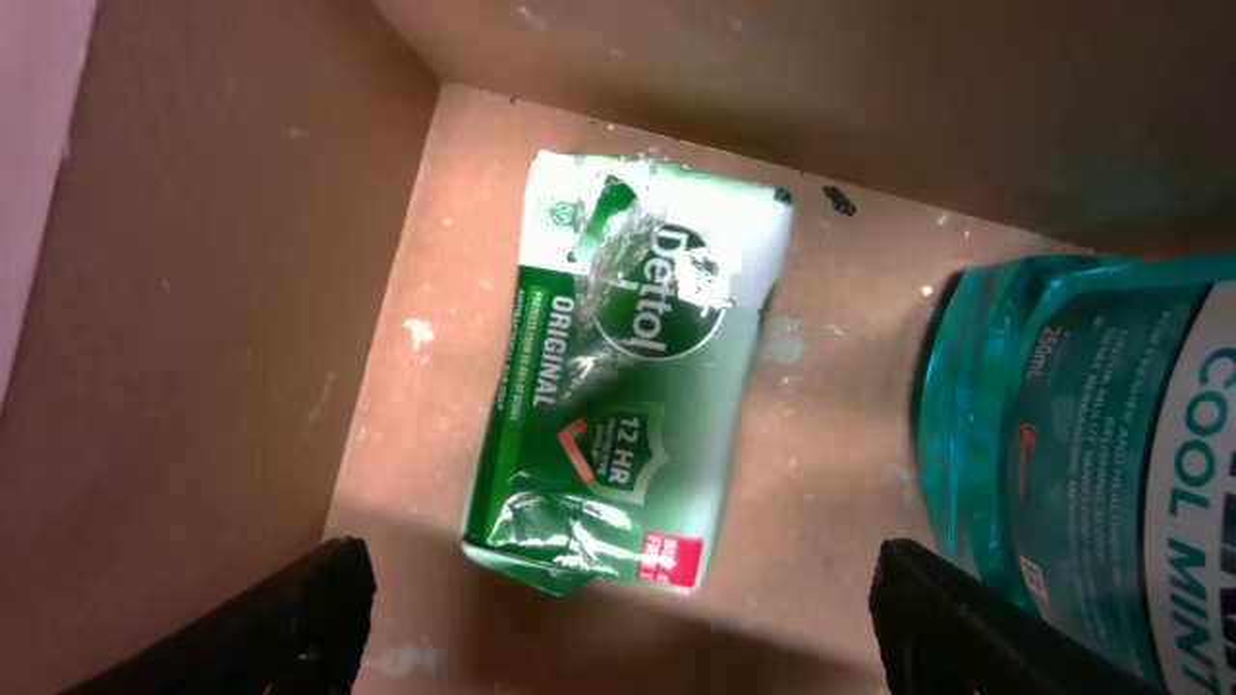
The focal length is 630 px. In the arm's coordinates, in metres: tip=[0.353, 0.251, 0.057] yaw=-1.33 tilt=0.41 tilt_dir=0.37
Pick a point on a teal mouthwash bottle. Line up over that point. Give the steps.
Teal mouthwash bottle: at (1103, 464)
Going straight down, the gripper lands at: (625, 487)
Error right in the image ≈ 0.069 m
Error up in the image ≈ 0.018 m
Image right, in the arm's axes = (cos(yaw), sin(yaw)) = (cos(-1.33), sin(-1.33)) = (0.238, -0.971)
Image up, in the arm's axes = (-sin(yaw), cos(yaw)) = (0.971, 0.238)
Move = error right · image right + error up · image up = 0.069 · (0.238, -0.971) + 0.018 · (0.971, 0.238) = (0.034, -0.063) m
New position = tip + move = (0.353, 0.251) + (0.034, -0.063) = (0.387, 0.188) m
Length of the move = √(0.034² + (-0.063)²) = 0.072 m
Lined up before the move (within 0.02 m)? 0.072 ≥ 0.02, so no
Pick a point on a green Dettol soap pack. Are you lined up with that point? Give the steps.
Green Dettol soap pack: at (628, 423)
Going straight down, the gripper lands at: (625, 487)
Error right in the image ≈ 0.001 m
Error up in the image ≈ 0.015 m
Image right, in the arm's axes = (cos(yaw), sin(yaw)) = (cos(-1.33), sin(-1.33)) = (0.238, -0.971)
Image up, in the arm's axes = (-sin(yaw), cos(yaw)) = (0.971, 0.238)
Move = error right · image right + error up · image up = 0.001 · (0.238, -0.971) + 0.015 · (0.971, 0.238) = (0.015, 0.003) m
New position = tip + move = (0.353, 0.251) + (0.015, 0.003) = (0.368, 0.254) m
Length of the move = √(0.015² + 0.003²) = 0.015 m
Lined up (within 0.02 m)? 0.015 < 0.02, so yes
